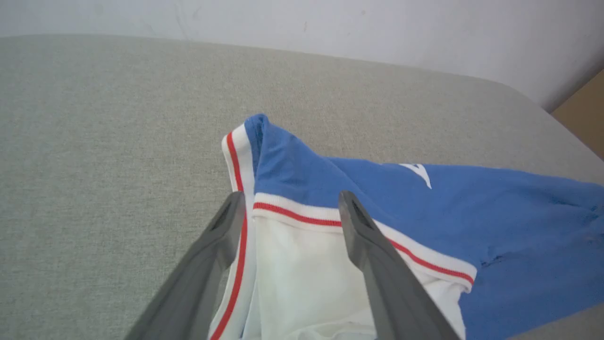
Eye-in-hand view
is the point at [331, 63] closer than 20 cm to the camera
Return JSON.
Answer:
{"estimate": false}
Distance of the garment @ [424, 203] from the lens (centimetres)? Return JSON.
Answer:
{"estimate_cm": 21.9}
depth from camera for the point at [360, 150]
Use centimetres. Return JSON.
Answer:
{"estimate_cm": 25.1}
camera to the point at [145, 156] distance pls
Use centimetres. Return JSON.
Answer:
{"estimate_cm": 19.7}
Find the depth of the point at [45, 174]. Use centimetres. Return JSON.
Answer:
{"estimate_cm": 17.3}
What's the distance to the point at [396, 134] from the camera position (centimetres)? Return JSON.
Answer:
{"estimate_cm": 28.3}
